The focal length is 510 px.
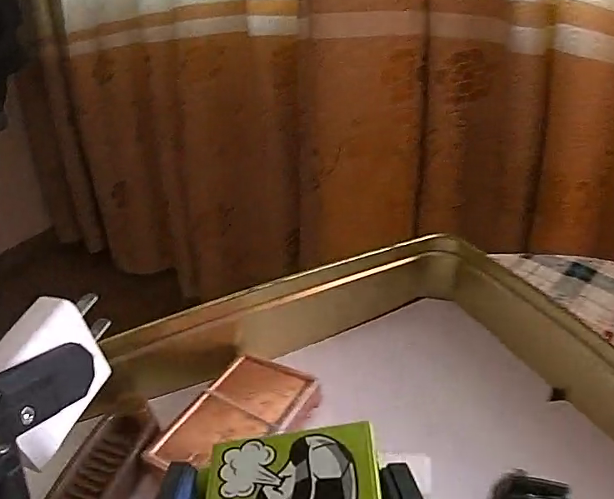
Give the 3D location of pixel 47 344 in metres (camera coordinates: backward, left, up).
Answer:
(-0.144, 0.081, -0.027)

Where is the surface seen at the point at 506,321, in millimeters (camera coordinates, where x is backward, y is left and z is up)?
(-249, -103, -34)

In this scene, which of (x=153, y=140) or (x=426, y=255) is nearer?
(x=426, y=255)

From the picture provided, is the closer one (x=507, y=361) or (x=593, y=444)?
(x=593, y=444)

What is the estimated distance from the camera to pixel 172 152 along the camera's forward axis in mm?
1067

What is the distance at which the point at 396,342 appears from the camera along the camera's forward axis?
25.9 centimetres

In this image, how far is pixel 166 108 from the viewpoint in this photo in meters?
1.024

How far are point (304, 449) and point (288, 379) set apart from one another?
0.111 m

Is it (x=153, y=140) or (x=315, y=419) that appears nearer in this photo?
(x=315, y=419)

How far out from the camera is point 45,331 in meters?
0.145

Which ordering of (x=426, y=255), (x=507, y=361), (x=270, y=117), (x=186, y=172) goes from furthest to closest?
1. (x=186, y=172)
2. (x=270, y=117)
3. (x=426, y=255)
4. (x=507, y=361)

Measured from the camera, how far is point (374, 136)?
68.1 centimetres

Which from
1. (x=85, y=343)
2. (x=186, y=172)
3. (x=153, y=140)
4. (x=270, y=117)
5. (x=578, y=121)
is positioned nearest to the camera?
(x=85, y=343)

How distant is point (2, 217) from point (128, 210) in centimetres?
56.5

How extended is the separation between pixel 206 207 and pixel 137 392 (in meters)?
0.887

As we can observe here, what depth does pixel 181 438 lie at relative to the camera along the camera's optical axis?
0.187 metres

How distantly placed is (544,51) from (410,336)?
1.490 feet

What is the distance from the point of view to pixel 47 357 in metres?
0.135

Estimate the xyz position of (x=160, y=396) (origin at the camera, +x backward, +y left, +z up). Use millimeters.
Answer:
(-221, 67, -66)

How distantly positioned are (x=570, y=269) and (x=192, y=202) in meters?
0.859

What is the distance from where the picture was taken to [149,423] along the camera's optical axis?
192mm

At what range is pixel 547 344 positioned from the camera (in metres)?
0.226

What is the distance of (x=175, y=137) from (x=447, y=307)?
0.888 m
